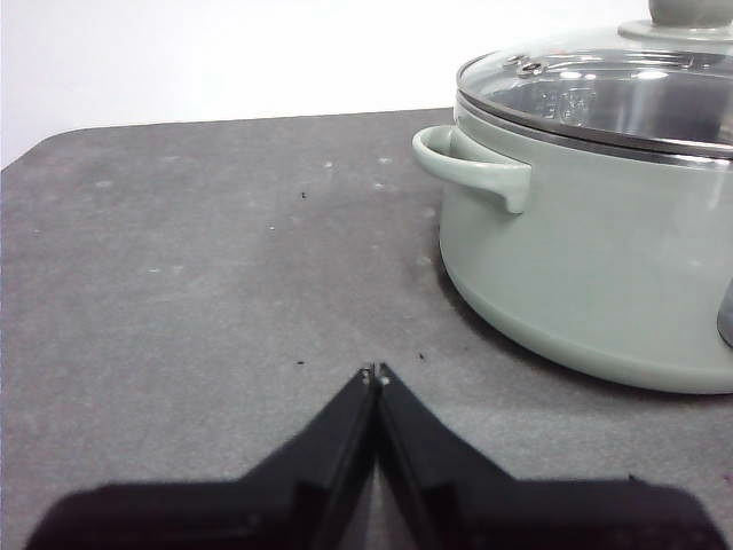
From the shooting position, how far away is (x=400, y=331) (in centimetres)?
33.0

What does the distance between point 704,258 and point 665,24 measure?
13.7 centimetres

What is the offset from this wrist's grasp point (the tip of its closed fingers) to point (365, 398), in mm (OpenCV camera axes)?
(-2, -1, -23)

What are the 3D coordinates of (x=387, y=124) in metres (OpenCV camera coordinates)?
(0.017, -0.203, 0.696)

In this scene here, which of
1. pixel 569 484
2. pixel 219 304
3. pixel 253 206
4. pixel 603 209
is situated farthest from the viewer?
pixel 253 206

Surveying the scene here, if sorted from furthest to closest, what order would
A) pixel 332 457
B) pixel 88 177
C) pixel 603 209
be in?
pixel 88 177, pixel 603 209, pixel 332 457

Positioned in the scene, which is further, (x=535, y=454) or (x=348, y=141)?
(x=348, y=141)

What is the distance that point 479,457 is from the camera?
84mm

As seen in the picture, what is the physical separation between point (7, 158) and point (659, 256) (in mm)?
793

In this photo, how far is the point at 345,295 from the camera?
365mm

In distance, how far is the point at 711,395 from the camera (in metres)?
0.277

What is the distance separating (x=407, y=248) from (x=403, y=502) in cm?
33.5

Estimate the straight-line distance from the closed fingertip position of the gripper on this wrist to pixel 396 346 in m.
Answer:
0.187

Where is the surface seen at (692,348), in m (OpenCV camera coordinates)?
(0.144, 0.033, 0.237)

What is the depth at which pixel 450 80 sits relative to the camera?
2.518ft

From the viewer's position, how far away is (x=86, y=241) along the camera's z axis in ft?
1.438

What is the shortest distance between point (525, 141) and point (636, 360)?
0.116m

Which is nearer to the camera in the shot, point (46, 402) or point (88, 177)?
point (46, 402)

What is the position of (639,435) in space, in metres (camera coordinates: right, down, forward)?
(0.131, 0.079, 0.258)

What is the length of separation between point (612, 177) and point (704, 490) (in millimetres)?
146

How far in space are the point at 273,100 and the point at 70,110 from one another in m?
0.264

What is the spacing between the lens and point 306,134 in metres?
0.667

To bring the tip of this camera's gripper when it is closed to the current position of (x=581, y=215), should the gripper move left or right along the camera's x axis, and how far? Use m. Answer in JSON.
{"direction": "right", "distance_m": 0.091}

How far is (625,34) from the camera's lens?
287 mm

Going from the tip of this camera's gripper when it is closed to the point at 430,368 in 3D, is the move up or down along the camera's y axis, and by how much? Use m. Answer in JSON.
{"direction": "down", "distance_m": 0.027}

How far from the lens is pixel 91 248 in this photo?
0.428 metres

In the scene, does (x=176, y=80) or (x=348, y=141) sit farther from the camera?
(x=176, y=80)
